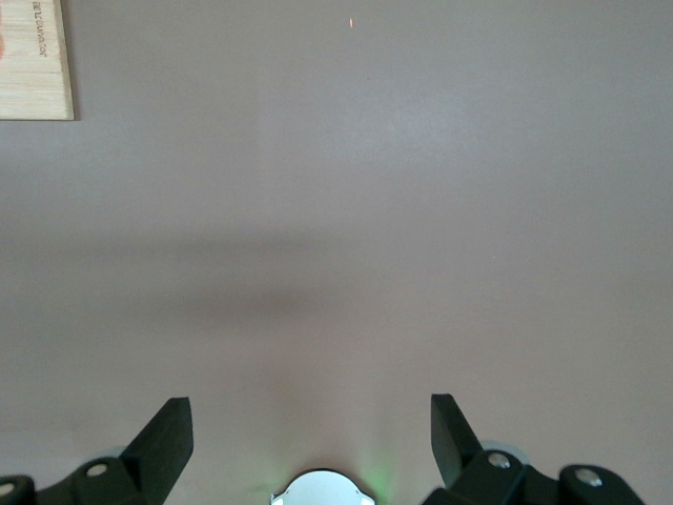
Assess if pixel x=369, y=95 is at a larger distance from the camera than pixel x=616, y=471. Return a boolean.
false

camera to pixel x=77, y=239 distance pls
Roughly is fine.
roughly 64 centimeters

What's the distance between pixel x=364, y=331 and pixel x=369, y=95? Roughly is fine.
roughly 37 centimeters

Is pixel x=364, y=331 nearer than 200 centimeters to the camera or not? Return a boolean.
true

Find the depth of pixel x=55, y=264. Roughly is fine.
roughly 65 centimeters

I need the actual distance from pixel x=66, y=230 to pixel x=55, y=264, not the on-screen one. Roughly is fine.
roughly 6 centimeters

i need the depth for pixel x=260, y=437
Roughly is fine.
roughly 72 centimeters

Pixel x=260, y=437 is how far from pixel x=616, y=471? Roughly is fine.
roughly 64 centimeters

